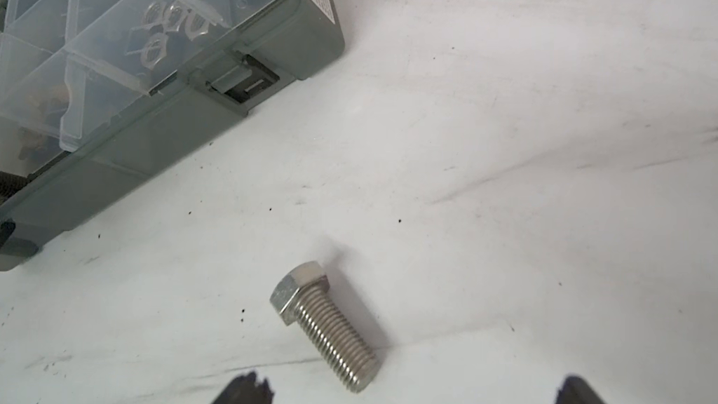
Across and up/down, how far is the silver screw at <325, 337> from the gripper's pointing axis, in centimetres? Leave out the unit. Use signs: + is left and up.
(+2.8, -6.3)
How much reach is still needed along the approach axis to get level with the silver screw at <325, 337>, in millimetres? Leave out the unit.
70
